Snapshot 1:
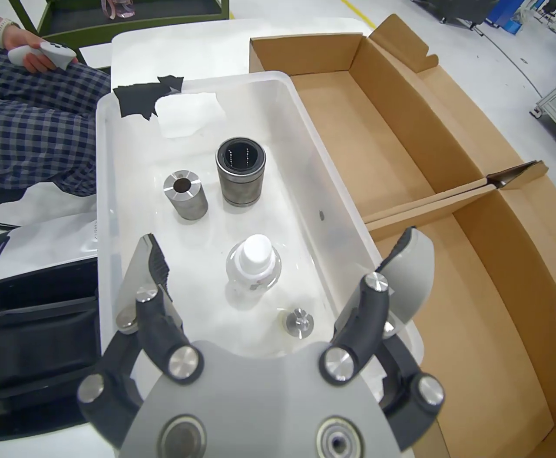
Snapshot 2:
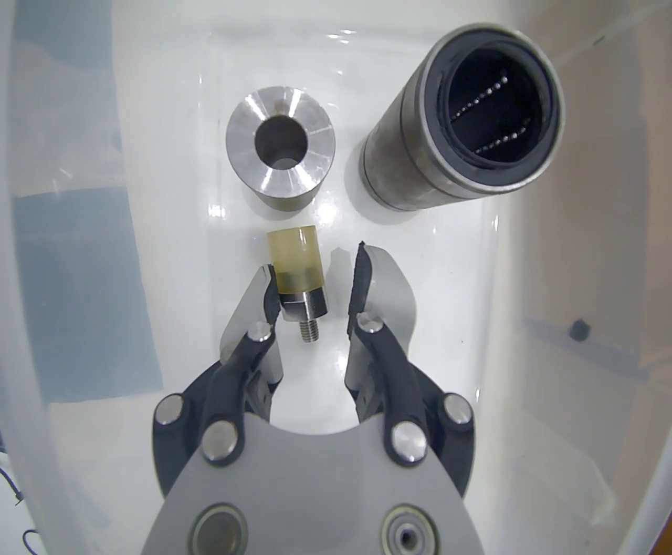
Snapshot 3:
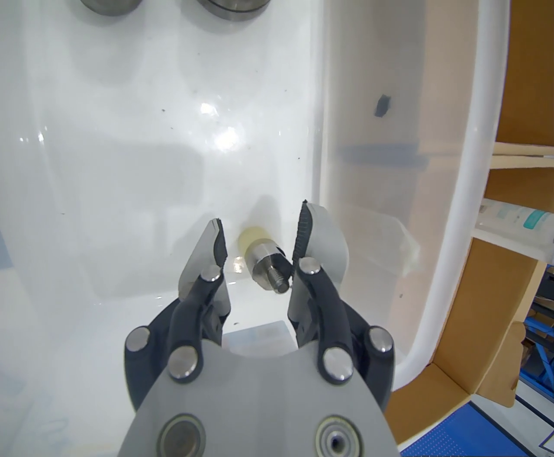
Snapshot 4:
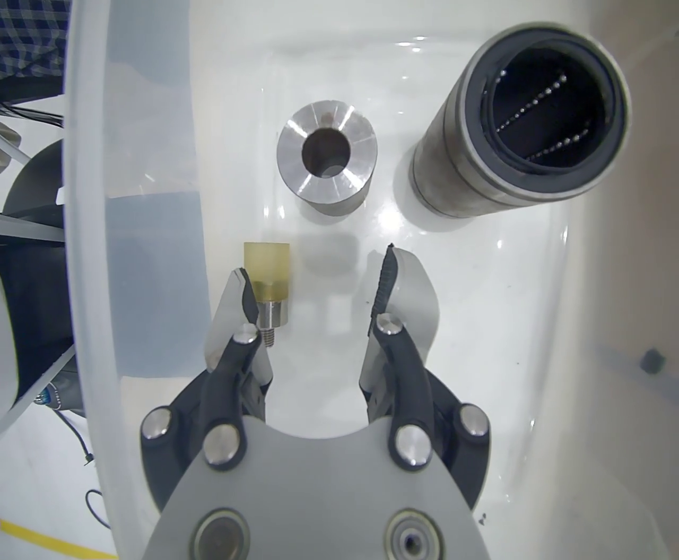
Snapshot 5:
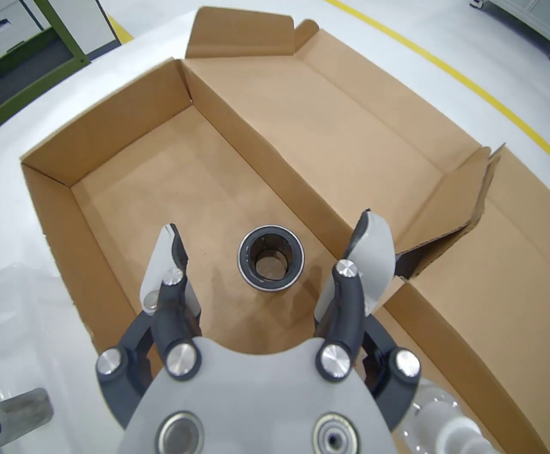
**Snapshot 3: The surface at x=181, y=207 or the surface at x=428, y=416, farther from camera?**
surface at x=428, y=416

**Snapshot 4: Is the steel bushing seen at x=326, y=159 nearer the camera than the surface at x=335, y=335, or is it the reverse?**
steel bushing seen at x=326, y=159

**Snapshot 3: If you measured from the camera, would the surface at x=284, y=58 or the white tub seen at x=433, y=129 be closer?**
white tub seen at x=433, y=129

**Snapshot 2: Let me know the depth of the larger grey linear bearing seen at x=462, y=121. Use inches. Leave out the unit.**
4.0

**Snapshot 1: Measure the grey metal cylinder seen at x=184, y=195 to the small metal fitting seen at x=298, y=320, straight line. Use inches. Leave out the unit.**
7.0

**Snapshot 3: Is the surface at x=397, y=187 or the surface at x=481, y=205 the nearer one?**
surface at x=397, y=187

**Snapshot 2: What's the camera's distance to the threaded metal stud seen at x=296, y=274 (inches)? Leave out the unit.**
4.5

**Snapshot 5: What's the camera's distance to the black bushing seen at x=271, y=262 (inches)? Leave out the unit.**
8.7

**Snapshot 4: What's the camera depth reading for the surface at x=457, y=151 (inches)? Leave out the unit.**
2.8

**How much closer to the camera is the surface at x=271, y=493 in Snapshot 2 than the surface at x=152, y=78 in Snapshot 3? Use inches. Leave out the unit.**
2.5

